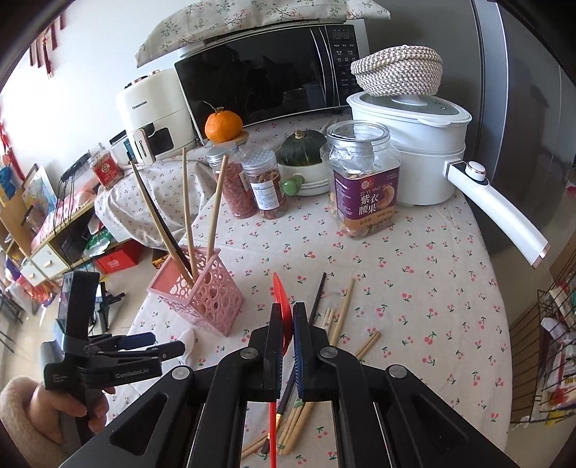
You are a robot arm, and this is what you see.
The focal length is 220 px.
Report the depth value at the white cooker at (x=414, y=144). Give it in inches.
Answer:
~10 in.
